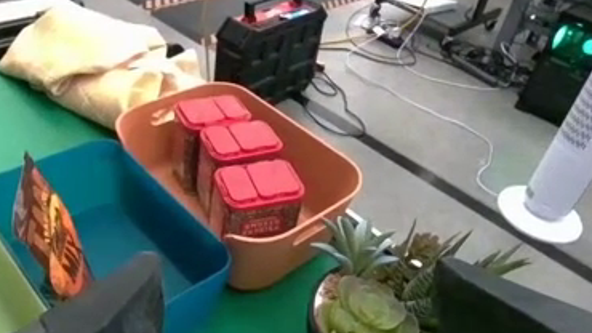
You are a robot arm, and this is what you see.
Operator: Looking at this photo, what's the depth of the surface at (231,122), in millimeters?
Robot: 472 millimeters
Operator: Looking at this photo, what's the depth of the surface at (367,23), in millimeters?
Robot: 3192 millimeters
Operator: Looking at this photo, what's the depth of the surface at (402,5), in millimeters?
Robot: 3193 millimeters
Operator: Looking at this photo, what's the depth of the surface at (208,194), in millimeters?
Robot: 456 millimeters
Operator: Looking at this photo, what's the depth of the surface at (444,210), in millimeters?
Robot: 1914 millimeters
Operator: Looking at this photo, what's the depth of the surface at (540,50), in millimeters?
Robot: 2740 millimeters
